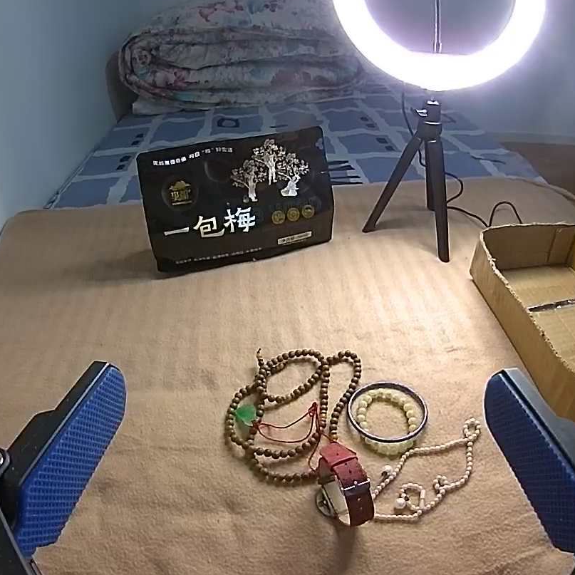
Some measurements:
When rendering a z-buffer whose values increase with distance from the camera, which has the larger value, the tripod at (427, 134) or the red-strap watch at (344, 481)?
The tripod.
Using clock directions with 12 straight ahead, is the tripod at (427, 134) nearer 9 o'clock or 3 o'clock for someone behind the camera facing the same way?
3 o'clock.
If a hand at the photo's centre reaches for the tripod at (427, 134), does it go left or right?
Right.
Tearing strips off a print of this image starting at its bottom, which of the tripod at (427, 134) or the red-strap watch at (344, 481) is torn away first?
The red-strap watch.
